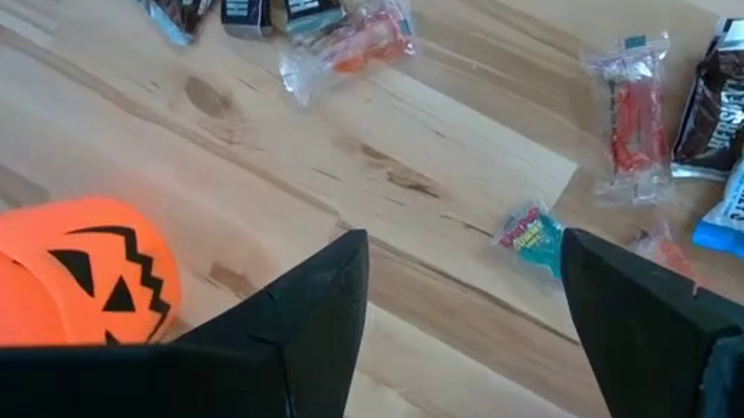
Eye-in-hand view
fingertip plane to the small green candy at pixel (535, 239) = 0.114 m
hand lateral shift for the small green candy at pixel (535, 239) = 0.044 m right
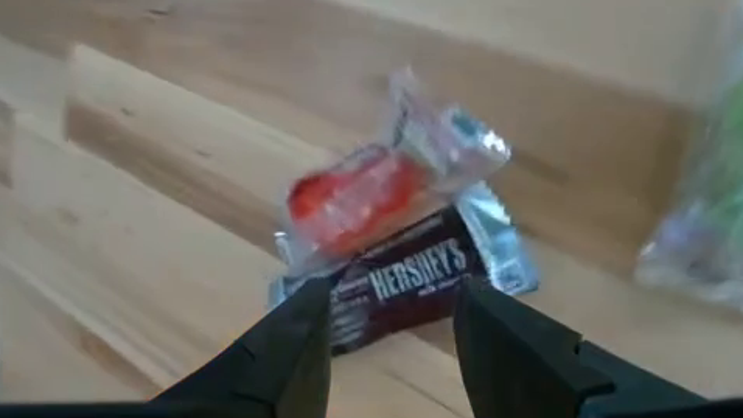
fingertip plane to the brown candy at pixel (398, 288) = 0.033 m
